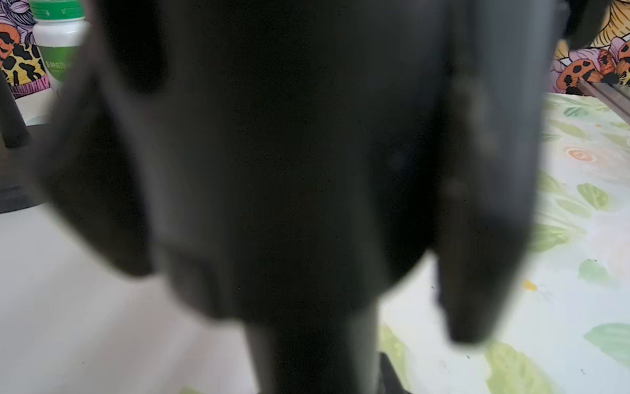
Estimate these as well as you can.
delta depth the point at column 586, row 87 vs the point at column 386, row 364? 16.3 inches
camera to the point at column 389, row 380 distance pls 3.3 inches
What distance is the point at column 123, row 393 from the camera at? 6.3 inches
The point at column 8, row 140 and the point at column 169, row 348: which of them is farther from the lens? The point at column 8, row 140
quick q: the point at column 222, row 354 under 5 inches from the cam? No
